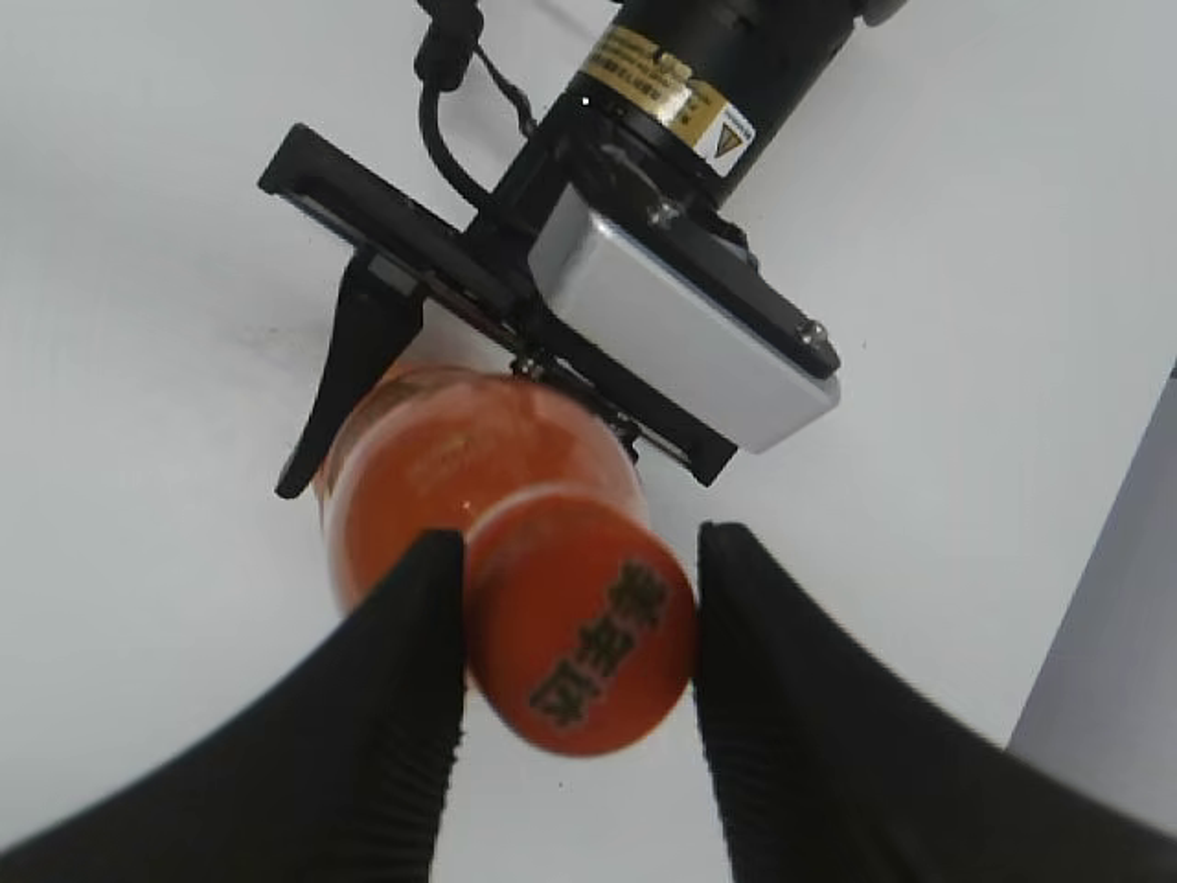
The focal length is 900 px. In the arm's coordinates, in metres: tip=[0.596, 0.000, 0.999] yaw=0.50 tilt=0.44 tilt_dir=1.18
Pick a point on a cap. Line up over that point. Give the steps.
Cap: at (587, 646)
Spot straight below the gripper: (583, 600)
Offset right in the image ≈ -0.004 m
Offset up in the image ≈ -0.003 m
Image right, in the arm's axes = (cos(yaw), sin(yaw)) = (cos(0.50), sin(0.50)) = (0.878, 0.479)
Image up, in the arm's axes = (-sin(yaw), cos(yaw)) = (-0.479, 0.878)
Move = offset right * image right + offset up * image up = -0.004 * (0.878, 0.479) + (-0.003) * (-0.479, 0.878) = (-0.002, -0.005) m
New position = tip + move = (0.596, 0.000) + (-0.002, -0.005) = (0.594, -0.005) m
Length of the move = sqrt((-0.002)^2 + (-0.005)^2) = 0.005 m
Lined up already (within 0.02 m)? 0.005 < 0.02, so yes
